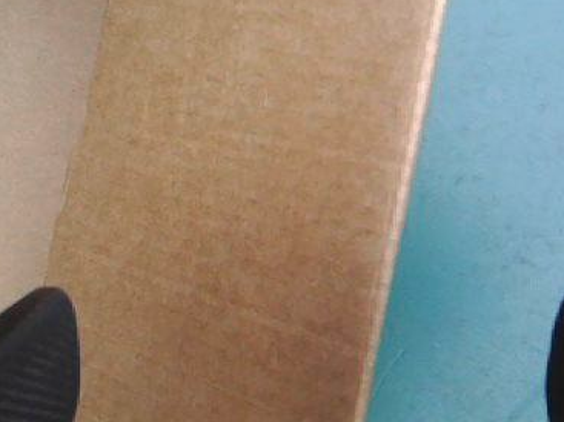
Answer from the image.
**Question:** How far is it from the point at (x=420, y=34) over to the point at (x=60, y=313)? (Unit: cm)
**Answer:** It comes to 8.5 centimeters.

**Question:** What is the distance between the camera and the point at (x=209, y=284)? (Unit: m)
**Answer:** Close to 0.175 meters.

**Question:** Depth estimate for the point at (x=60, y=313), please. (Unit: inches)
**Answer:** Roughly 4.5 inches from the viewpoint.

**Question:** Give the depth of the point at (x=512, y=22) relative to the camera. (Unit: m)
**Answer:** Somewhere near 0.252 meters.

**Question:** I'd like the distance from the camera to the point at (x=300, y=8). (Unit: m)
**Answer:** It's roughly 0.165 meters from the lens.

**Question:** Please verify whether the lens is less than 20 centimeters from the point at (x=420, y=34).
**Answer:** yes

